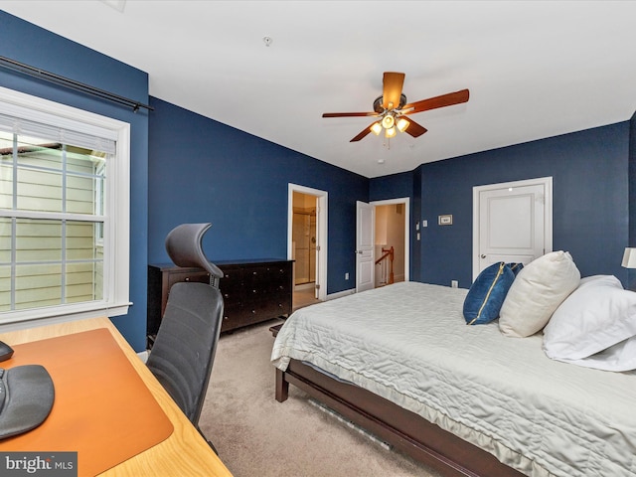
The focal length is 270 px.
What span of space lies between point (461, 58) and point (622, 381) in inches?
90.9

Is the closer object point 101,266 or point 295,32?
point 295,32

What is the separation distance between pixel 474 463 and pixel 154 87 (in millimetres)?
3708

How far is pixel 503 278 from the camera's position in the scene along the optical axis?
1661mm

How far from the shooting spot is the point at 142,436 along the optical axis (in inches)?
24.8

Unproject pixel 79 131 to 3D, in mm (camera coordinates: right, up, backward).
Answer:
(-1877, 839, -2123)

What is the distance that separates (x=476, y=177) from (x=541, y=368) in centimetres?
409

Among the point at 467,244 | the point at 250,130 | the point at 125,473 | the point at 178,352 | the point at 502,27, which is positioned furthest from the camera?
the point at 467,244

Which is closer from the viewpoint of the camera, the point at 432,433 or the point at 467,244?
the point at 432,433

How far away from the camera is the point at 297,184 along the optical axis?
4.54 metres

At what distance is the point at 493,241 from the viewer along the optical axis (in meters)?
4.33

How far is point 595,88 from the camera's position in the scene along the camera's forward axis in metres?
2.63

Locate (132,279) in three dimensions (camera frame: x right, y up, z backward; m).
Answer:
(-1.67, -0.37, -2.44)

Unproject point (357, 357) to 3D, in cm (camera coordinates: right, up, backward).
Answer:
(22, -66, -151)

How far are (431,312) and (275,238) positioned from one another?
278cm

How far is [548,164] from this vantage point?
3842 millimetres

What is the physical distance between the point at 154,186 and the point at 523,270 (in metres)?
3.33

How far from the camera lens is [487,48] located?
2.07 meters

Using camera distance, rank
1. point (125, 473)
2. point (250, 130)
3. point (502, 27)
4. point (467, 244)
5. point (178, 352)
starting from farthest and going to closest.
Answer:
point (467, 244) > point (250, 130) > point (502, 27) > point (178, 352) > point (125, 473)

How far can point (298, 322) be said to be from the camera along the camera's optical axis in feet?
6.12

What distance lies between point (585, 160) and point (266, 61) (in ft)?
13.8

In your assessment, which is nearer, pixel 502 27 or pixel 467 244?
pixel 502 27

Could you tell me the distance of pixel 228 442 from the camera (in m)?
1.54
